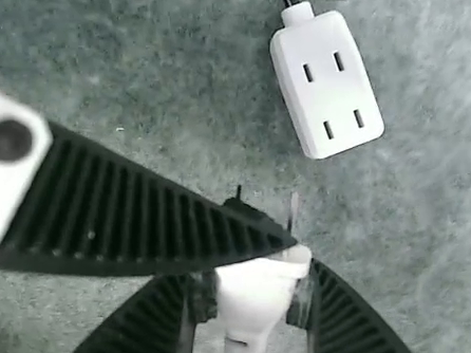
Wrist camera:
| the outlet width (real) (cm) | 3.3 |
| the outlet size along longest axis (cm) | 6.1 |
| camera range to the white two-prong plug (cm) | 12.2 |
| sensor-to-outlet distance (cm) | 18.4 |
